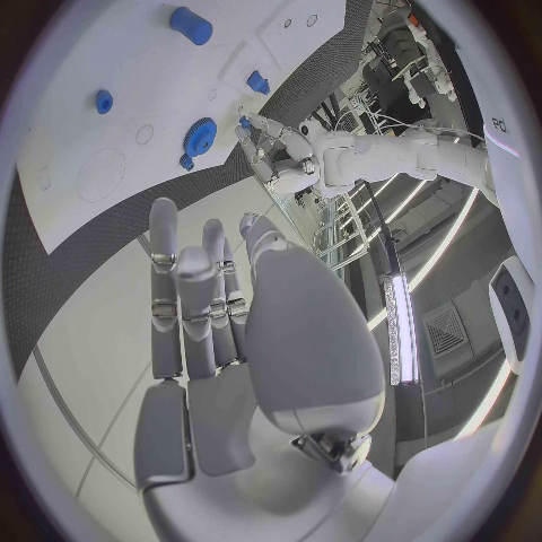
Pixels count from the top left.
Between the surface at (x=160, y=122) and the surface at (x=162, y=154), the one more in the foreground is the surface at (x=160, y=122).
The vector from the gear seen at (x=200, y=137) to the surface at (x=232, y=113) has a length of 81 mm.
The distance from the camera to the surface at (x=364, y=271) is 2213 mm.
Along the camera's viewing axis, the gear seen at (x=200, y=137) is 197 mm out.
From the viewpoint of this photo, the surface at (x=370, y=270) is 2134 mm away.
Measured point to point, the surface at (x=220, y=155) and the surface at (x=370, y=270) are 2576 mm apart.
